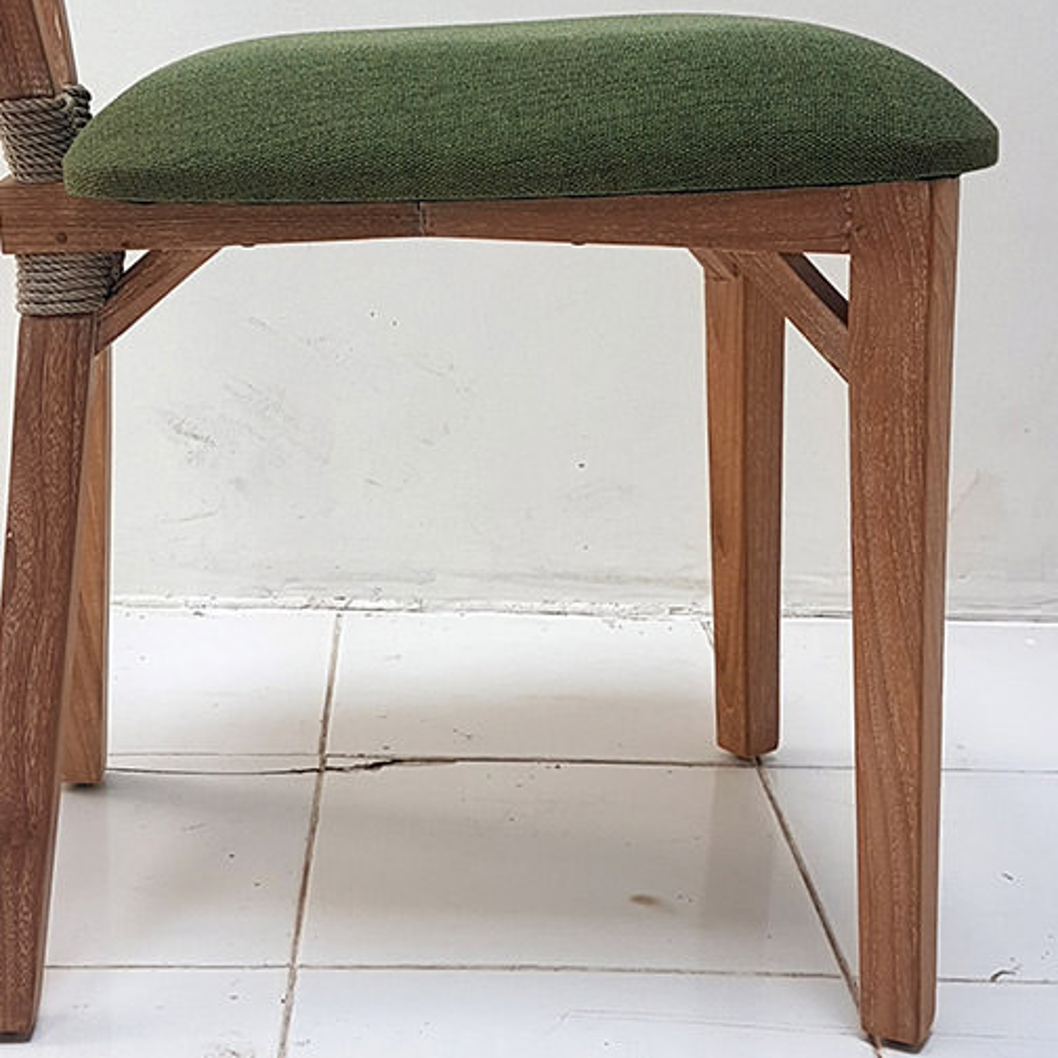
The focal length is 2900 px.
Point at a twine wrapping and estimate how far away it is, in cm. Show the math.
Location: (43, 164)
Edge pixels: (36, 95), (70, 313)
Apparent size = sqrt((70 - 36)^2 + (313 - 95)^2) = 221 px
Real size: about 10.7 cm
Depth = focal length * real size / apparent size = 2900 * 10.7 / 221 = 140.4 cm
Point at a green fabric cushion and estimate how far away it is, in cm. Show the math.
Location: (532, 116)
Edge pixels: (72, 147), (979, 110)
Apparent size = sqrt((979 - 72)^2 + (147 - 110)^2) = 908 px
Real size: about 41.3 cm
Depth = focal length * real size / apparent size = 2900 * 41.3 / 908 = 131.9 cm
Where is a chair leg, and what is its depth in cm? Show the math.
Location: (899, 584)
Edge pixels: (893, 1038), (905, 187)
Apparent size = sqrt((905 - 893)^2 + (1038 - 187)^2) = 851 px
Real size: about 39.7 cm
Depth = focal length * real size / apparent size = 2900 * 39.7 / 851 = 135.3 cm
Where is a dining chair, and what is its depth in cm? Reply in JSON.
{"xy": [412, 173], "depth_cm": 130.9}
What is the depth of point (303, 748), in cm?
173.7
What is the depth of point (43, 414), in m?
1.396
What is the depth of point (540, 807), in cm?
164.3
